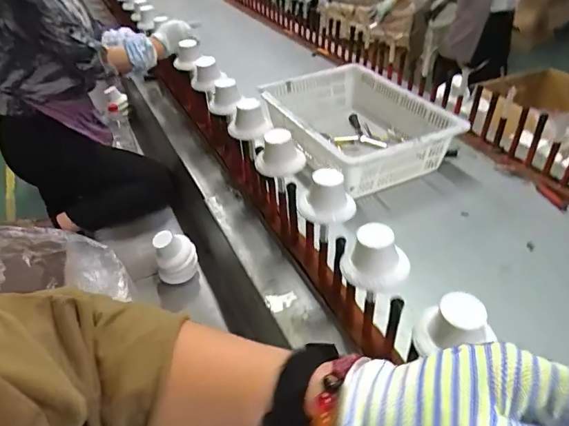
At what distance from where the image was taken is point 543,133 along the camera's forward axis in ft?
3.614

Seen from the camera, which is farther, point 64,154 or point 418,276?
point 64,154

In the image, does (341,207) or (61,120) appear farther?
(61,120)

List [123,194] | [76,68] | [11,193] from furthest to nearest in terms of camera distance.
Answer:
1. [11,193]
2. [123,194]
3. [76,68]

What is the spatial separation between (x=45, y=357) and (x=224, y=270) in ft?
3.473

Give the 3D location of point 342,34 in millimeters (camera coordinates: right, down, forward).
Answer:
(246, -754, 1865)

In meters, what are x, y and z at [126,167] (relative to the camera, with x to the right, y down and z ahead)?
(-0.472, -0.137, 1.325)

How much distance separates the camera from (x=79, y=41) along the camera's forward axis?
1140 mm

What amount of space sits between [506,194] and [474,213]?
0.152 m

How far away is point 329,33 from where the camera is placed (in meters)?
1.927

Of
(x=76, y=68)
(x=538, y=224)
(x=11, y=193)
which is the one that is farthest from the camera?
(x=11, y=193)

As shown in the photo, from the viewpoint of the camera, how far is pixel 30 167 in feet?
4.260

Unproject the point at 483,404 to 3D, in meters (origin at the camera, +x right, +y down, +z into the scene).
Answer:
(0.092, 0.089, 0.206)

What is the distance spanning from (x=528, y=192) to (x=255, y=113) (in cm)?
71.9

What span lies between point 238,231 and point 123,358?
2.336ft

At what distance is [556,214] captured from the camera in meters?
1.039

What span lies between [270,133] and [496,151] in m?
0.739

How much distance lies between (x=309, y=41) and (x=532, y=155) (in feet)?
4.560

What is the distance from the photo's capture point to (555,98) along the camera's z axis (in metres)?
1.909

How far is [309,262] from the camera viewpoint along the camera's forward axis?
35.94 inches

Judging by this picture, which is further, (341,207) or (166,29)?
(166,29)

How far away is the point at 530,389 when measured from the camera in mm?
206

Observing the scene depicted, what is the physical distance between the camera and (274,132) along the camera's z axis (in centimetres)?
85.4
